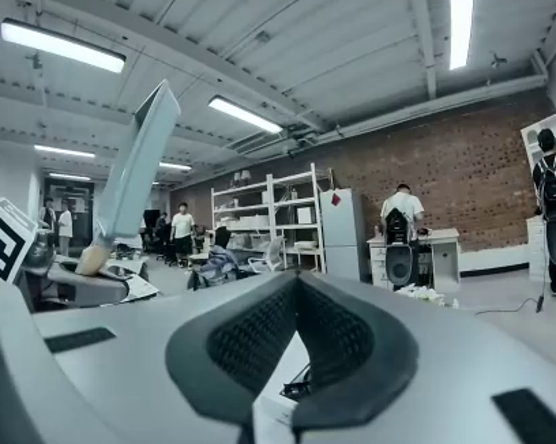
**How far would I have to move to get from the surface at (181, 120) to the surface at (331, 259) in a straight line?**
Taking depth into account, the surface at (181, 120) and the surface at (331, 259) are 3.35 m apart.

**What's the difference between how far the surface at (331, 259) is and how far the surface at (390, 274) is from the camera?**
The camera's distance to the surface at (331, 259) is greater than its distance to the surface at (390, 274) by 0.96 m.

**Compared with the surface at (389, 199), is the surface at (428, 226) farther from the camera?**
yes

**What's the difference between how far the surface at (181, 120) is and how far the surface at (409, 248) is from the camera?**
From the camera, the surface at (181, 120) is more distant than the surface at (409, 248) by 1.02 m.

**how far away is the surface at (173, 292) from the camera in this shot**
The depth of the surface at (173, 292) is 3.66 m.

